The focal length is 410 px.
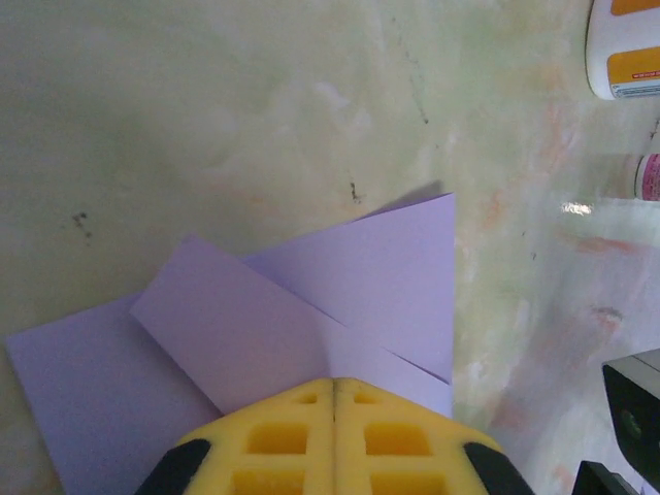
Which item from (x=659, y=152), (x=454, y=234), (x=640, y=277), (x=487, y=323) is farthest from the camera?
(x=640, y=277)

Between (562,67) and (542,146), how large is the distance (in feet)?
0.102

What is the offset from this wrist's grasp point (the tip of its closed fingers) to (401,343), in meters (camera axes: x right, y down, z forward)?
(0.018, -0.004, 0.015)

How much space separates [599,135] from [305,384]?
190 millimetres

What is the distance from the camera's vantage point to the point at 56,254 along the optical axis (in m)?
0.054

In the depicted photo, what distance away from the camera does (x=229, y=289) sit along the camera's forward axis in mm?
73

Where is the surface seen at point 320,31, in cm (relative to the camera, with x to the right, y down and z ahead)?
(-0.2, -4.1, 7.7)

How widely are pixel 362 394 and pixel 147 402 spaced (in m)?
0.040

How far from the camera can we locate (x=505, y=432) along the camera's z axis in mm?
176

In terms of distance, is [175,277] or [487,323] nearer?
[175,277]

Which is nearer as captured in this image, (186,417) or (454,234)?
(186,417)

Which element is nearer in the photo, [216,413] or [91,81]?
[91,81]

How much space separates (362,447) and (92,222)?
5.2 cm

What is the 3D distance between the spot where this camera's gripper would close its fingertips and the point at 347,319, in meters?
0.013

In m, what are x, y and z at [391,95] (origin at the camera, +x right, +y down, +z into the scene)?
(0.014, -0.035, 0.092)

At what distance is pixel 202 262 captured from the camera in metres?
0.069

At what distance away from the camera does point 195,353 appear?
0.232 feet

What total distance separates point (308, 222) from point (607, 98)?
0.167 metres

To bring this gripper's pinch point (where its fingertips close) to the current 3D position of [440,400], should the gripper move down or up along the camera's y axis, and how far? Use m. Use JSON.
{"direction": "down", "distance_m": 0.019}

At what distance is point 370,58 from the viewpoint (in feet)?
0.284

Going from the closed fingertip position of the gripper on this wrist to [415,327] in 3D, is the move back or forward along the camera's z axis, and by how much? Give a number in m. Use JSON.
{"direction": "forward", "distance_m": 0.018}

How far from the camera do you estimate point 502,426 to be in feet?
0.563

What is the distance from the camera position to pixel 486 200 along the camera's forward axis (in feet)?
0.424

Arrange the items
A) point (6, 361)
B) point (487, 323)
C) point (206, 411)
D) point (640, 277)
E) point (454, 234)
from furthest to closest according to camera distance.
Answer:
point (640, 277)
point (487, 323)
point (454, 234)
point (206, 411)
point (6, 361)

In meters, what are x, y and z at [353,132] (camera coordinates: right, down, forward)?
(0.005, -0.025, 0.087)

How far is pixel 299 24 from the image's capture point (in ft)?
0.241

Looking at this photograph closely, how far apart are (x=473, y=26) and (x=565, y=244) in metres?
0.119
